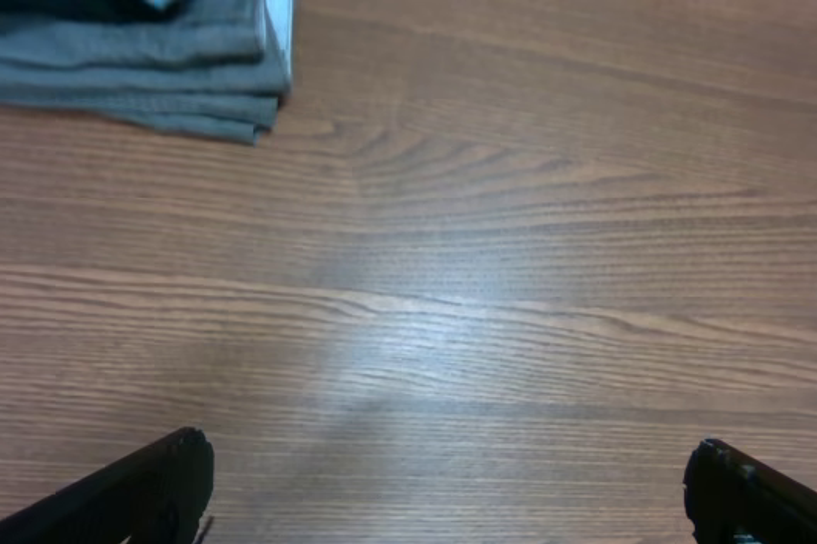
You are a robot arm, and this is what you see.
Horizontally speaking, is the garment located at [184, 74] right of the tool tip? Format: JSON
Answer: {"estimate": false}
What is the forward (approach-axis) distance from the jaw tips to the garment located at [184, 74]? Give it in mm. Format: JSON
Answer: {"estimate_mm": 253}
